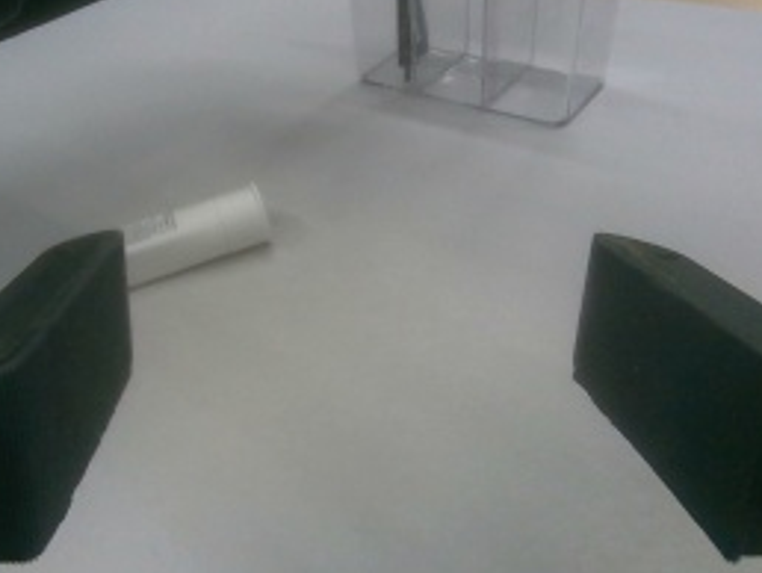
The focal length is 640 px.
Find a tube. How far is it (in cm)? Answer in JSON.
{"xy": [193, 231], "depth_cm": 25.8}
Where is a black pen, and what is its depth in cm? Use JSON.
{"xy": [406, 10], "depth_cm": 33.5}
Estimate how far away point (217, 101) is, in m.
0.393
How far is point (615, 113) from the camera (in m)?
0.321
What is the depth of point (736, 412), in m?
0.069
